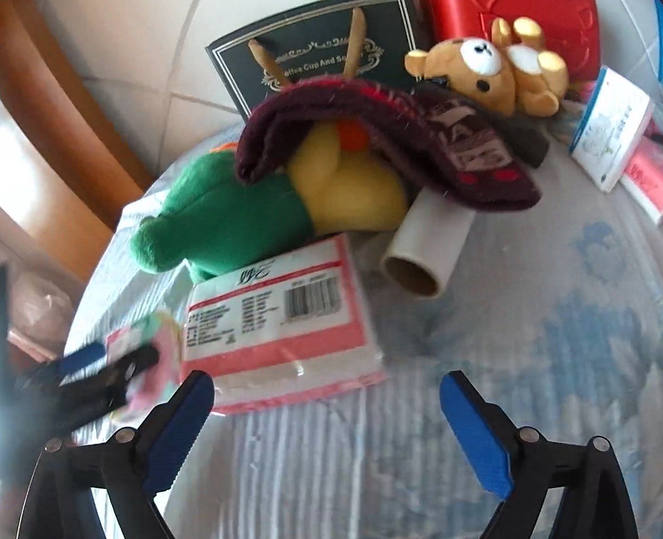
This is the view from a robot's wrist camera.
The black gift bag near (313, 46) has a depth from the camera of 283 millimetres.
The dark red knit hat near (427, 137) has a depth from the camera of 133 millimetres.
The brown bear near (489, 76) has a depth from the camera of 207 millimetres.
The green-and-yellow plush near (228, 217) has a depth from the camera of 158 millimetres.
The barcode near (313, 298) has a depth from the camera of 151 millimetres.
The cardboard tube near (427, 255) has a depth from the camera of 162 millimetres.
